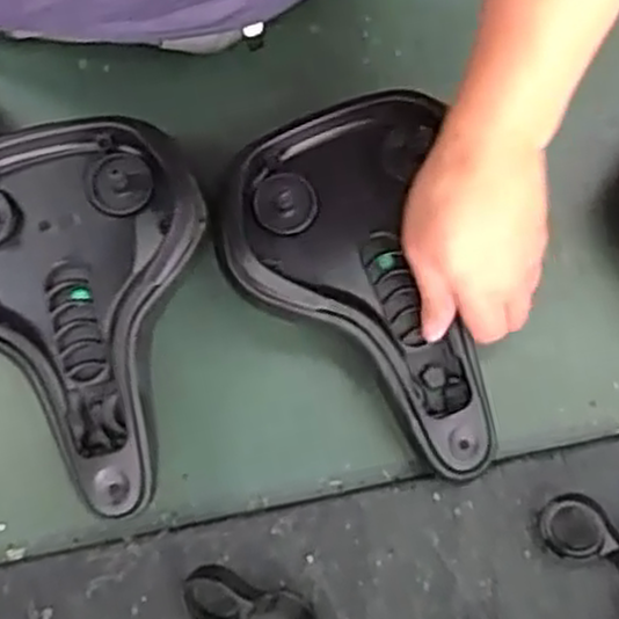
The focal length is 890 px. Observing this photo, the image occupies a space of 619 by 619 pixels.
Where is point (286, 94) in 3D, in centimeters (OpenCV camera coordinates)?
(-1.7, -16.2, 66.2)

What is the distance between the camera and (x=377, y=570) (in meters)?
0.57

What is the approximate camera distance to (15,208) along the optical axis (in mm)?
577

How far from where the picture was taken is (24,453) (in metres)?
0.61

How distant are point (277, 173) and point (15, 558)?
0.979 ft

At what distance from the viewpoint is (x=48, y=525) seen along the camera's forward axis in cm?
59.0

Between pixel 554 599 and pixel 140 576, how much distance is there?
0.26 metres

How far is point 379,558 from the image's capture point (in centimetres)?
57.1

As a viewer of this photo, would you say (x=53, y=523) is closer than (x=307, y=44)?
Yes

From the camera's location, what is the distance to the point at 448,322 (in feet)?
1.79

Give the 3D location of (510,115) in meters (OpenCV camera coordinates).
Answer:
(0.104, -0.100, 0.449)

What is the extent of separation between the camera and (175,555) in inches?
22.58

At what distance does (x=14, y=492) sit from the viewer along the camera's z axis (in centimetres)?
59.7

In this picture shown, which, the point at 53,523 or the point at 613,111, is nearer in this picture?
the point at 53,523

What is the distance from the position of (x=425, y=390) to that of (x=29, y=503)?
26.9 cm

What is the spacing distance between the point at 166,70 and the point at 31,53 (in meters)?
0.10

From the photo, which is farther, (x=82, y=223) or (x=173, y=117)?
(x=173, y=117)

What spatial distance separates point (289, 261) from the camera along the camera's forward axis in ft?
1.88

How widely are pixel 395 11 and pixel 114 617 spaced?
465 millimetres

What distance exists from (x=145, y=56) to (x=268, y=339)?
8.98 inches

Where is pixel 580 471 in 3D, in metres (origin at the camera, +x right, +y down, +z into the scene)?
(0.178, 0.106, 0.583)
